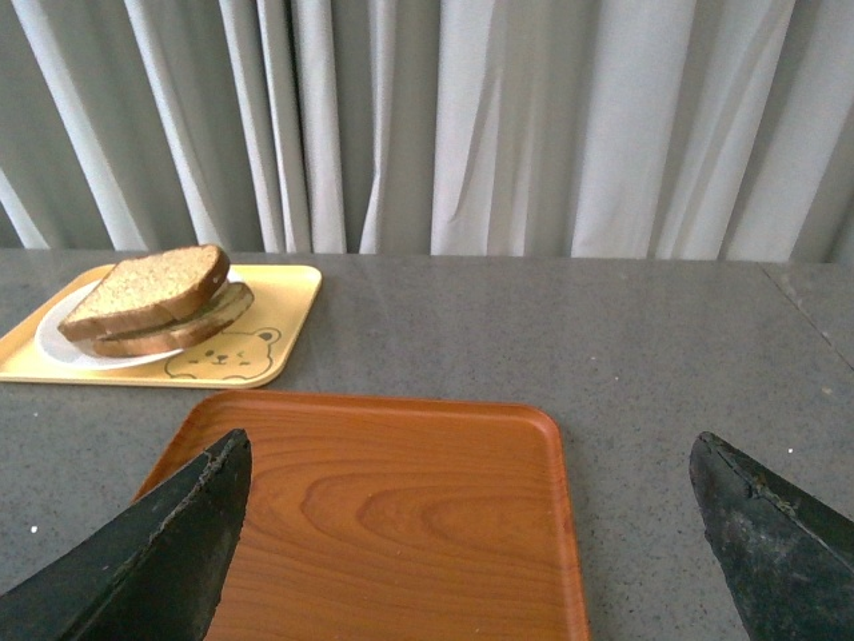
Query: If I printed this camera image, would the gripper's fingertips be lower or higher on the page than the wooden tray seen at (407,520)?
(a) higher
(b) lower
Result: a
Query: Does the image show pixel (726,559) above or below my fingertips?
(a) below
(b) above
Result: a
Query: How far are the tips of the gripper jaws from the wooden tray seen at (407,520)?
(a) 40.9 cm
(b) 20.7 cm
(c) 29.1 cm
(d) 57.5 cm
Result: c
